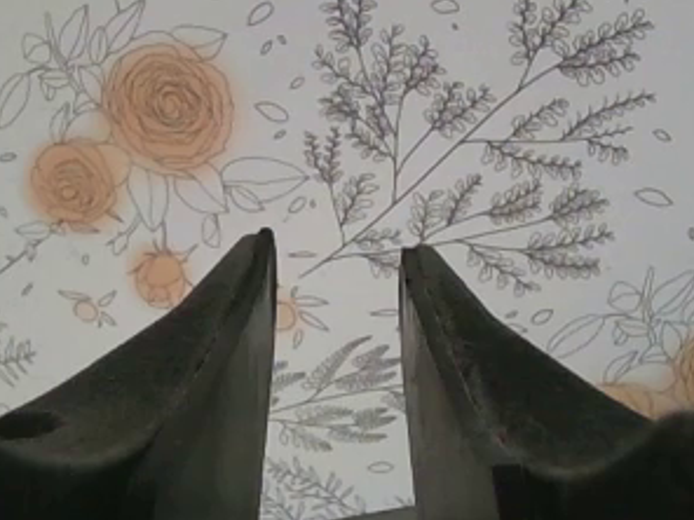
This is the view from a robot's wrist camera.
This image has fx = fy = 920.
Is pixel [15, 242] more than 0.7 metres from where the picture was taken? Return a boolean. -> False
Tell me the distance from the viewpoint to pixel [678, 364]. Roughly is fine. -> 0.27 metres.
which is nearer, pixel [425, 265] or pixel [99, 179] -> Pixel [425, 265].
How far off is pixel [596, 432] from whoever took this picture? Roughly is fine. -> 0.08 metres.
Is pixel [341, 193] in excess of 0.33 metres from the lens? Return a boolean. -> False
